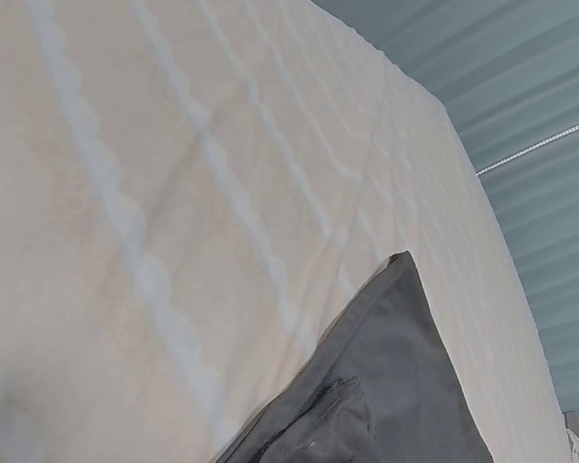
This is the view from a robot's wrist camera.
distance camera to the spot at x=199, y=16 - 28 cm
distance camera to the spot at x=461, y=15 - 142 cm
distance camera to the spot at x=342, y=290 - 25 cm
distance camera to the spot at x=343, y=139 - 37 cm
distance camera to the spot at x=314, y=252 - 24 cm
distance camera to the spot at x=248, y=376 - 16 cm
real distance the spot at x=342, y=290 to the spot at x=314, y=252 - 3 cm
